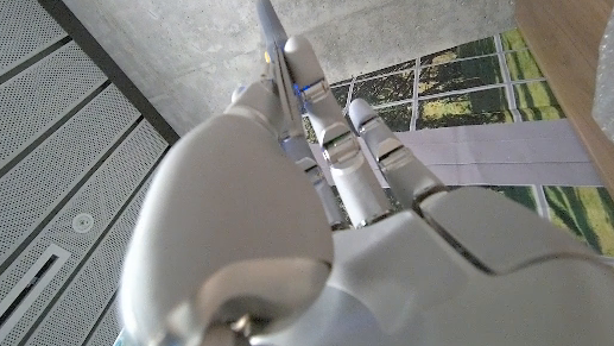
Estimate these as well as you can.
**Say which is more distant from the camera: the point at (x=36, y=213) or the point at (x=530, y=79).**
The point at (x=36, y=213).

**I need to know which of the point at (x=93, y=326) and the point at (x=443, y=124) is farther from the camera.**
The point at (x=93, y=326).

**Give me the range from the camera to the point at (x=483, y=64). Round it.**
69 centimeters.

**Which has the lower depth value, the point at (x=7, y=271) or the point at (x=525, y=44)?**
The point at (x=525, y=44).

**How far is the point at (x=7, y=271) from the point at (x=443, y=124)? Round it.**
141 centimeters.

